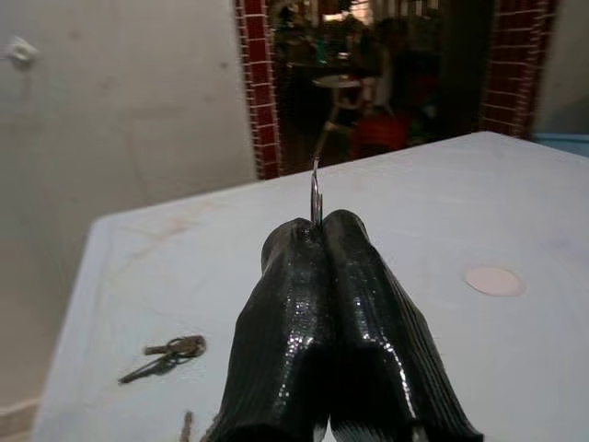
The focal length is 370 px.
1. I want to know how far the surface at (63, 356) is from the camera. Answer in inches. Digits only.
12.5
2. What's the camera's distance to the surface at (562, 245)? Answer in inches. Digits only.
15.8
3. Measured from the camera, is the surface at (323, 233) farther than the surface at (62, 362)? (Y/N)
N
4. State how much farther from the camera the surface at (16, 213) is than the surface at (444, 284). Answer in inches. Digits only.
21.3
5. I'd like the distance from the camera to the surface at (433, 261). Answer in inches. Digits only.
15.5
